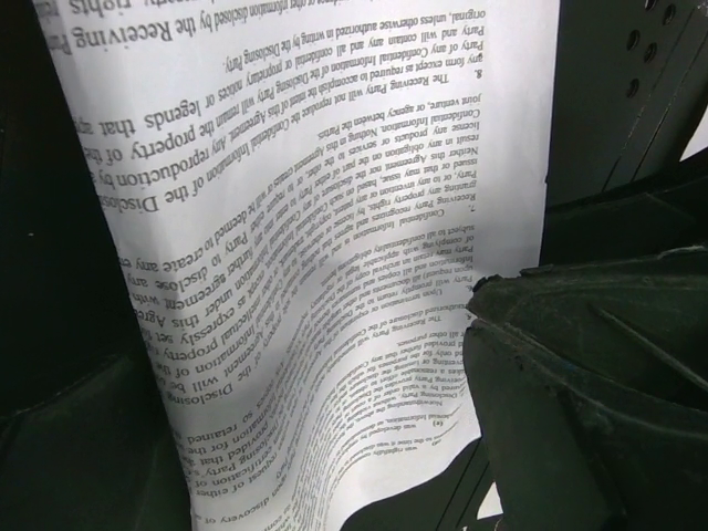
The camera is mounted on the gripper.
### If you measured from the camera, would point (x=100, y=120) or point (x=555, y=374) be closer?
Point (x=100, y=120).

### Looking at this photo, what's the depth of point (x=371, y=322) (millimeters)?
183 mm.

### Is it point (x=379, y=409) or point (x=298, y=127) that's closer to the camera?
Point (x=298, y=127).

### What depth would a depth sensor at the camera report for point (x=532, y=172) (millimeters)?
188 mm.

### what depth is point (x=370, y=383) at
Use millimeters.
196 mm.

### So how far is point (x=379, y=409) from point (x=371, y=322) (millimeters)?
47 mm.

